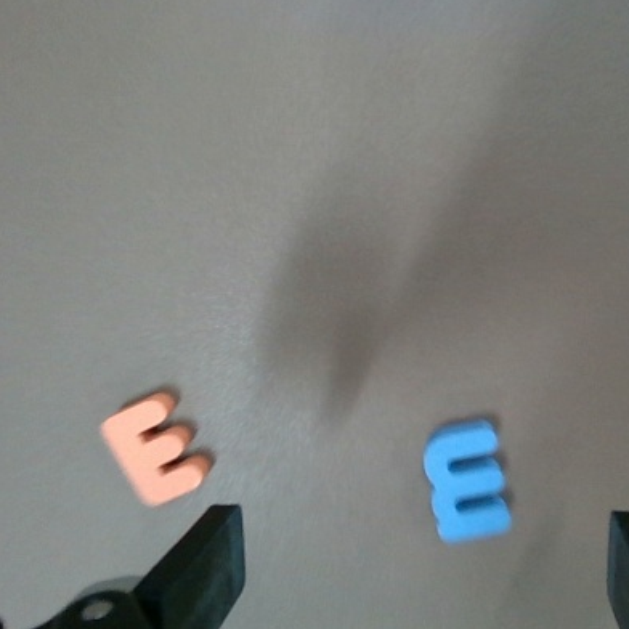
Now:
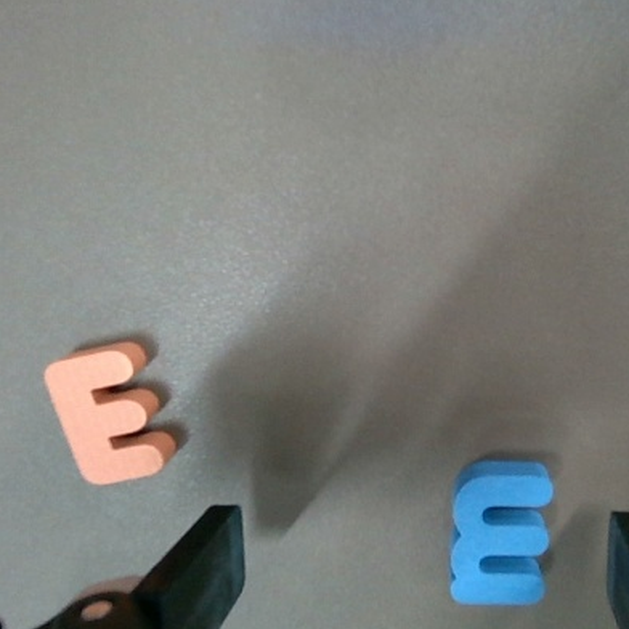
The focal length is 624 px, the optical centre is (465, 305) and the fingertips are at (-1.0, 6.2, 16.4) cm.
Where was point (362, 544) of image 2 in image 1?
[363, 514]
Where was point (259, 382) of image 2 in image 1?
[260, 404]
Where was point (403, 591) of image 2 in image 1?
[404, 543]
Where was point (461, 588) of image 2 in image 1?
[446, 529]
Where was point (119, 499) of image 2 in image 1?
[175, 514]
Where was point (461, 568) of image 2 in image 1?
[442, 514]
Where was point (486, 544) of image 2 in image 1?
[457, 491]
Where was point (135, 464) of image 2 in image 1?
[181, 484]
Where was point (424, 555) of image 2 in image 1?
[414, 511]
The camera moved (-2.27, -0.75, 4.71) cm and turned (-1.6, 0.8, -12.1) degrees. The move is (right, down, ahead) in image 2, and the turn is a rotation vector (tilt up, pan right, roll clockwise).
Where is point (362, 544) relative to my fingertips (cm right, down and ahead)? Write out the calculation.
In image 1: (363, 514)
Lens distortion: small
Corrected for the turn = (363, 514) rotated by (1.6, -0.8, 12.1) degrees = (315, 469)
Parallax in y = 469 - 544 = -75 px
Pixels from centre = 469 - 305 = 164 px
Depth = (focal length * move down - pixels from centre * move ahead) / parallax = (624 * (-0.75) - 164 * 4.71) / (-75) = (-468 - 772.44) / (-75) = -1240.44 / (-75) = 16.5 cm
Right of the camera = (x - centre x) * depth / focal length = (362 - 465) * 16.5 / 624 = -2.7 cm
Down from the camera = (y - centre y) * depth / focal length = (544 - 305) * 16.5 / 624 = 6.3 cm
From the fingertips = (right, down, depth) - fingertips = (-2.7, 6.3, 16.5) - (-1.0, 6.2, 16.4) = (-1.7, 0.1, 0.1) cm
Would the fingertips close on that exact spot? yes
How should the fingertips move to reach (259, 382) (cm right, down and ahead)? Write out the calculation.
In image 1: (260, 404)
Lens distortion: small
Corrected for the turn = (260, 404) rotated by (1.6, -0.8, 12.1) degrees = (237, 341)
Parallax in y = 341 - 382 = -41 px
Pixels from centre = 341 - 305 = 36 px
Depth = (focal length * move down - pixels from centre * move ahead) / parallax = (624 * (-0.75) - 36 * 4.71) / (-41) = (-468 - 169.56) / (-41) = -637.56 / (-41) = 15.6 cm
Right of the camera = (x - centre x) * depth / focal length = (259 - 465) * 15.6 / 624 = -5.1 cm
Down from the camera = (y - centre y) * depth / focal length = (382 - 305) * 15.6 / 624 = 1.9 cm
From the fingertips = (right, down, depth) - fingertips = (-5.1, 1.9, 15.6) - (-1.0, 6.2, 16.4) = (-4.1, -4.3, -0.8) cm
Would the fingertips close on that exact spot? no
